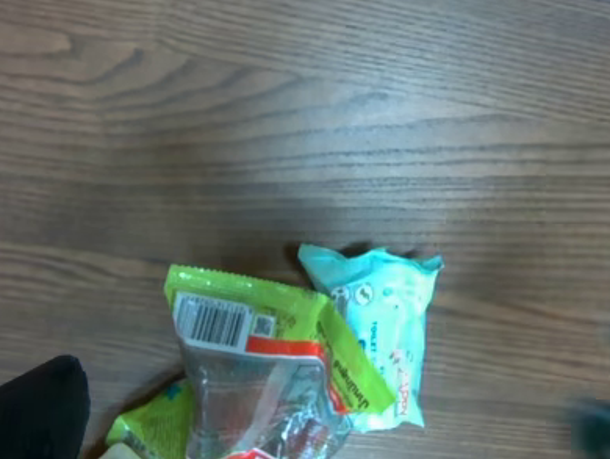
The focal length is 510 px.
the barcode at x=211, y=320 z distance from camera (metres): 0.244
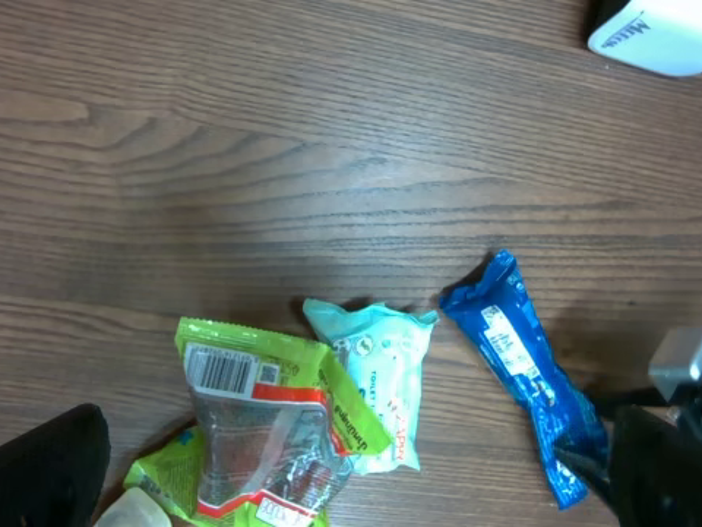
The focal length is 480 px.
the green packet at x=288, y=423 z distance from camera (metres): 0.266
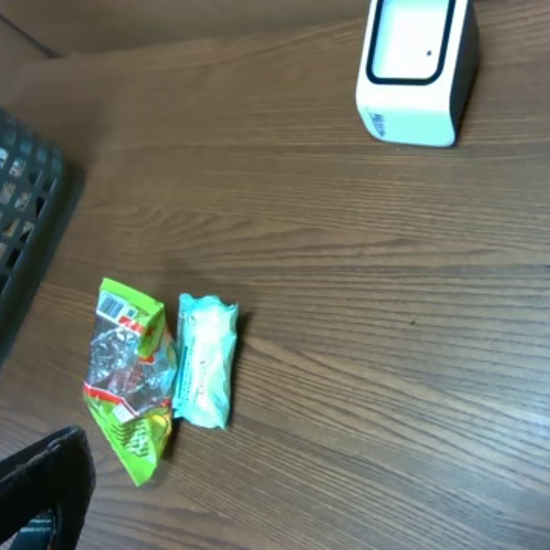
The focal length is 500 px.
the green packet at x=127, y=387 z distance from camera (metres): 0.469
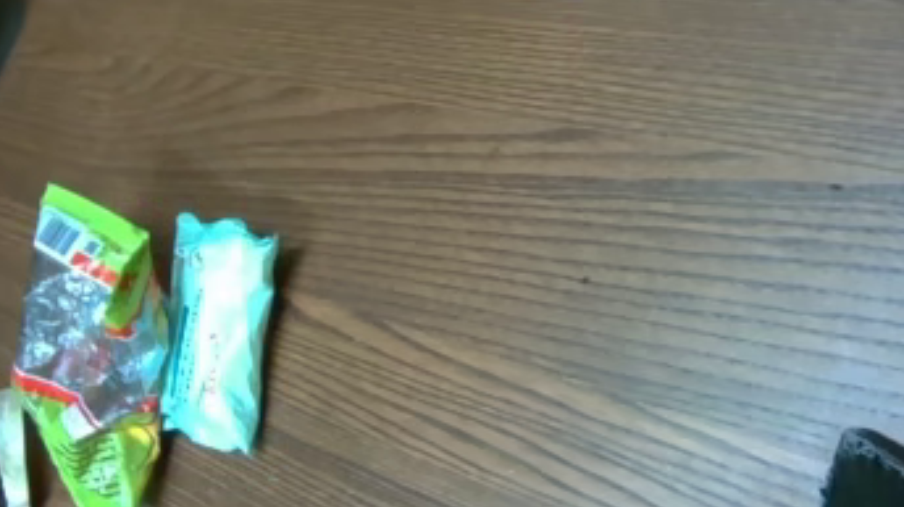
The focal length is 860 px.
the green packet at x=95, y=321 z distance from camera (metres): 0.466
